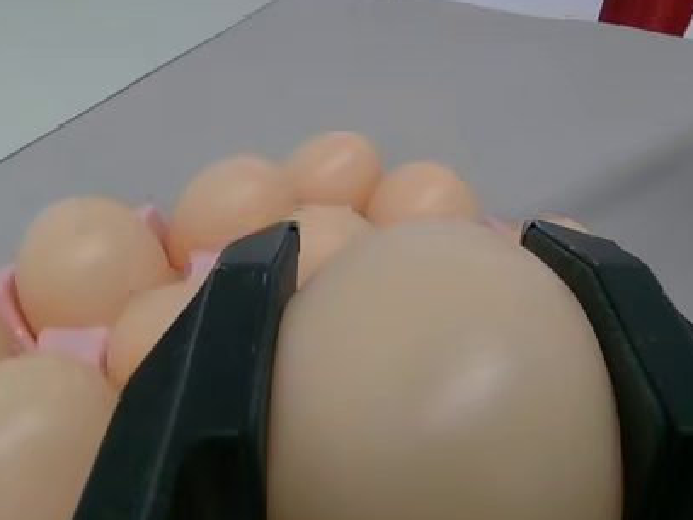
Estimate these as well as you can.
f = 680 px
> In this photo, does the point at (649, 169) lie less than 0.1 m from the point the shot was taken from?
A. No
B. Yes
A. No
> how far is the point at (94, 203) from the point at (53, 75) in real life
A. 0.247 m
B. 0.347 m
A. 0.247 m
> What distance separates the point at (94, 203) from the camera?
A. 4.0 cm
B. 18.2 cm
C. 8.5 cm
B. 18.2 cm
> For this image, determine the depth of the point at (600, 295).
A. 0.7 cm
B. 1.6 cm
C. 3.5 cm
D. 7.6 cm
D. 7.6 cm
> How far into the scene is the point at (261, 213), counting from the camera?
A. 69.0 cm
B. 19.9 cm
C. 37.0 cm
B. 19.9 cm
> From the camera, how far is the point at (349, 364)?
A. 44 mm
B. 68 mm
B. 68 mm
